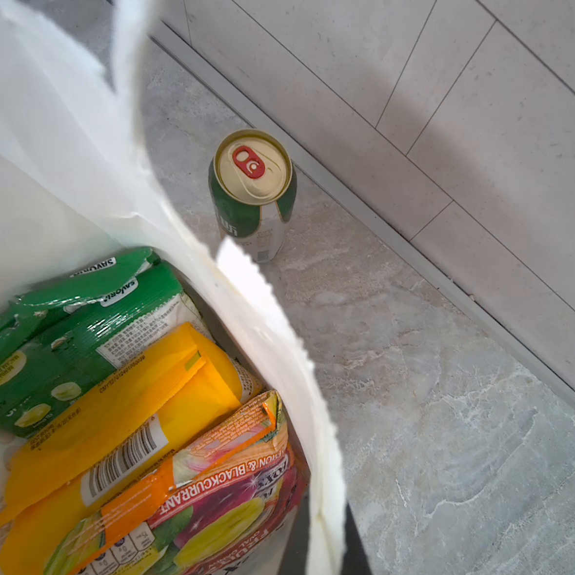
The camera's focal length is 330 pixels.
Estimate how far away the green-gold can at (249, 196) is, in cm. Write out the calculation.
Physical size ≈ 6.1 cm
Edge pixels: (214, 205), (296, 185)
Size in the image = √((296 - 214)² + (205 - 185)²) = 84 px
Distance from the camera = focal length · physical size / size in the image = 330 · 6.1 / 84 = 24.0 cm
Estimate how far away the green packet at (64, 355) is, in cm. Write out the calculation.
Physical size ≈ 3.7 cm
Edge pixels: (49, 328), (84, 393)
Size in the image = √((84 - 49)² + (393 - 328)²) = 74 px
Distance from the camera = focal length · physical size / size in the image = 330 · 3.7 / 74 = 16.5 cm
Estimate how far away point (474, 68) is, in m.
0.216
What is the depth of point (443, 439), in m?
0.347
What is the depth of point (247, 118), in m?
0.362
